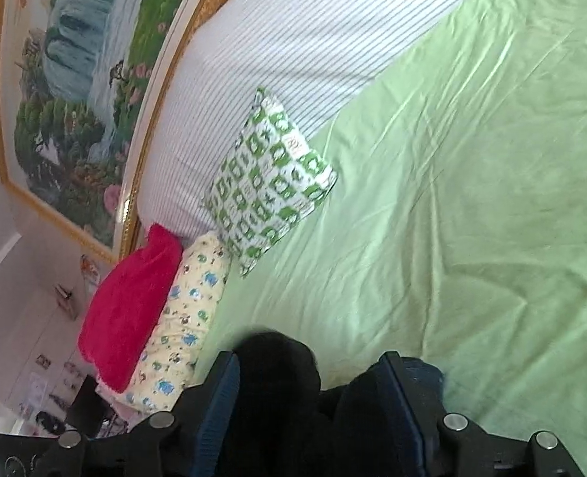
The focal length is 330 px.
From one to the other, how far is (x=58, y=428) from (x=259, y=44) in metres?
3.269

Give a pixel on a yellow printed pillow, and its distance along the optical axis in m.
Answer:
[182,320], 0.736 m

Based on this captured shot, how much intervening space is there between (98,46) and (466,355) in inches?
44.92

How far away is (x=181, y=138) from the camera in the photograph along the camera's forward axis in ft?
2.199

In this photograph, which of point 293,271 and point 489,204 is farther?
point 293,271

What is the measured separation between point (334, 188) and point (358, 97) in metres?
0.162

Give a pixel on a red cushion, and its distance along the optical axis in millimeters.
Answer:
(131, 300), 731 millimeters

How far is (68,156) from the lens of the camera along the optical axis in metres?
1.109

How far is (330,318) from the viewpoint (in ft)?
1.069

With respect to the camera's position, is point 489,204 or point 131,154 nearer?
point 489,204

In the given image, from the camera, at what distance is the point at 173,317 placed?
0.739m

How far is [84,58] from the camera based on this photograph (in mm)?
787

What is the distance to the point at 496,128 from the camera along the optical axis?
0.727ft

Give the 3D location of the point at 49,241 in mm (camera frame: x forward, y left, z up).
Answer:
(1737, 1628, 31)

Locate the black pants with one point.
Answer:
(278, 401)

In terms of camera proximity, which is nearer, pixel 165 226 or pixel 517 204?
pixel 517 204

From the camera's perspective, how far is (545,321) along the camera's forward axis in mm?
108

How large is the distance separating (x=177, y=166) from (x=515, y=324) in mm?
737

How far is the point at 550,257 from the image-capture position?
12.3cm

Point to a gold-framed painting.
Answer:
[81,56]

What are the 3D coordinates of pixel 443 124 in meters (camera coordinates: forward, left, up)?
(0.317, -0.162, 0.129)
